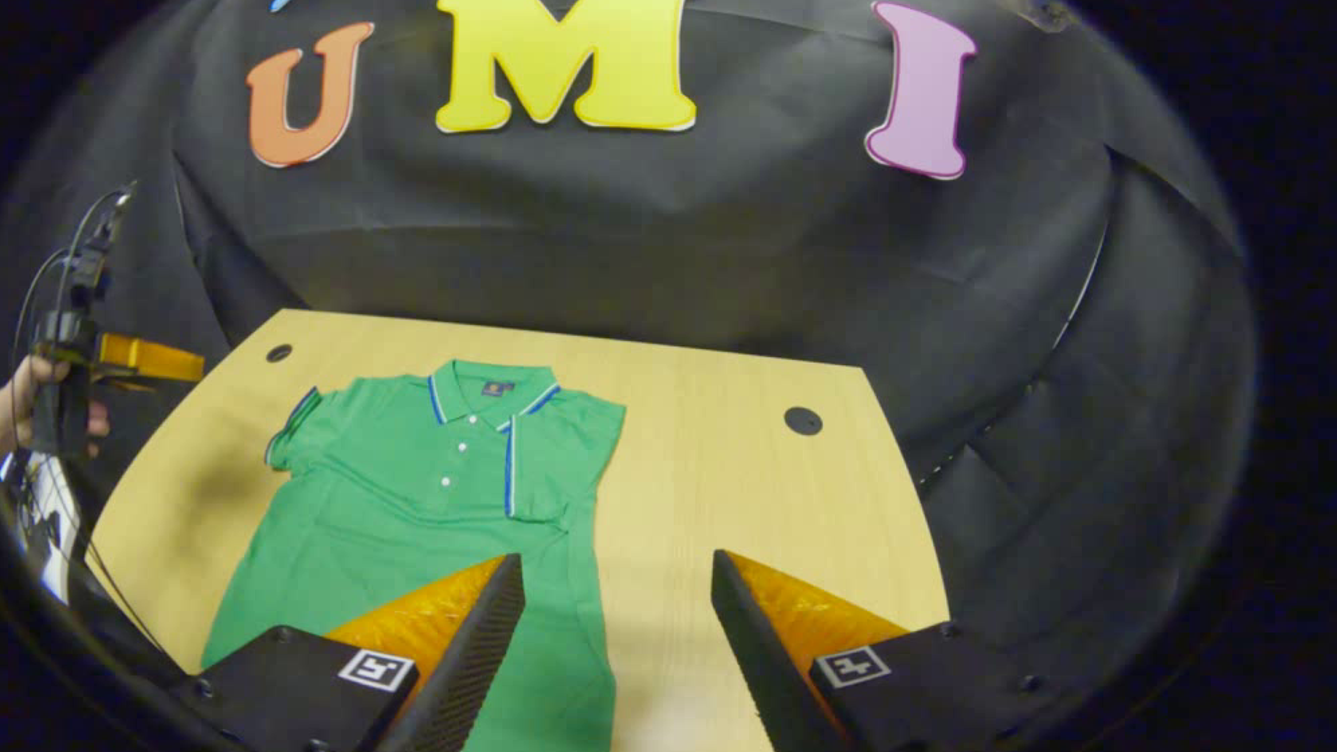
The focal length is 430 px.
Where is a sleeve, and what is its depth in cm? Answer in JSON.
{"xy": [564, 439], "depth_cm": 47.7}
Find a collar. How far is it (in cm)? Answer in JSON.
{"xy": [534, 379], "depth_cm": 56.2}
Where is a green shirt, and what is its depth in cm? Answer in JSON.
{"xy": [444, 462], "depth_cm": 43.8}
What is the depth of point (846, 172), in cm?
41.3
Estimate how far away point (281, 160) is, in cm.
48.3
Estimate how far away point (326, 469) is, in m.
0.421
